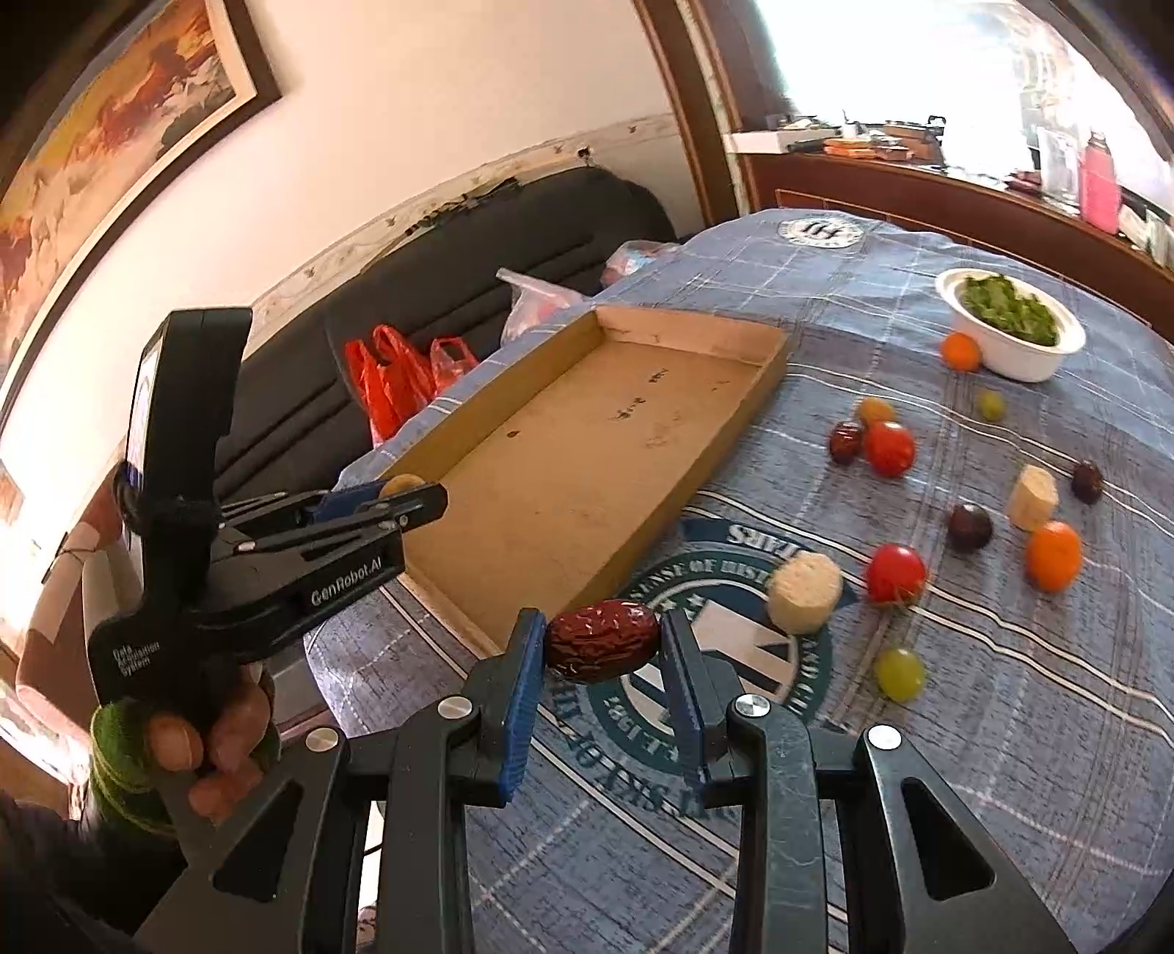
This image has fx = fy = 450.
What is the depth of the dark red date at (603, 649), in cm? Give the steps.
Physical size ≈ 2.1 cm
Edges: (591, 606), (612, 678)
Apparent size = sqrt((612 - 591)^2 + (678 - 606)^2) = 75 px
Distance from the camera = focal length * physical size / apparent size = 450 * 2.1 / 75 = 12.6 cm
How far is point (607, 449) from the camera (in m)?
0.320
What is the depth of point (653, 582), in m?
0.236
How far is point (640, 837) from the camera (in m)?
0.151
